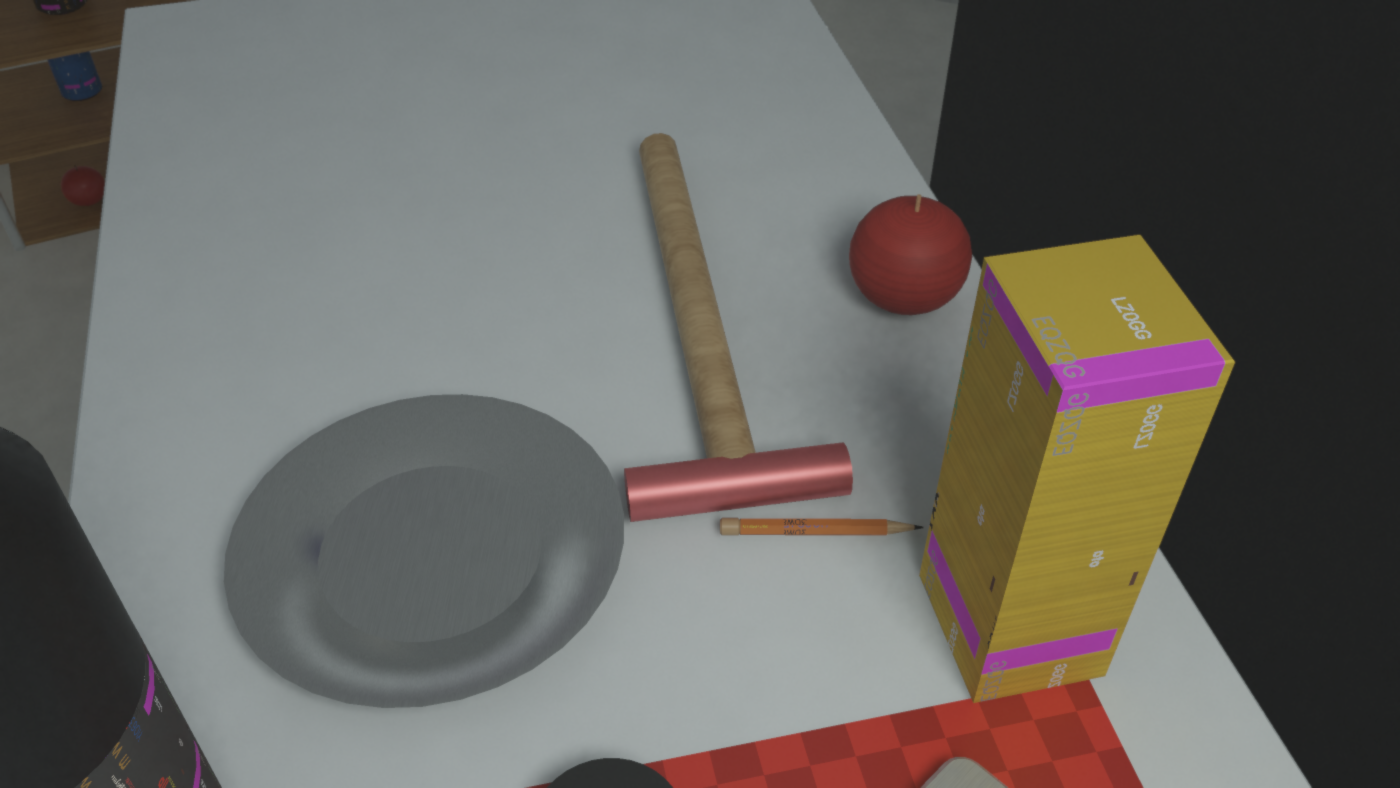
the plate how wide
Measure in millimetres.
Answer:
185 millimetres
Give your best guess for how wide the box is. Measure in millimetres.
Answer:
95 millimetres
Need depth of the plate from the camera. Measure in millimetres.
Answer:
619 millimetres
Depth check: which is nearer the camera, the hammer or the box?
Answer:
the box
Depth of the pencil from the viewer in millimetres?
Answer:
625 millimetres
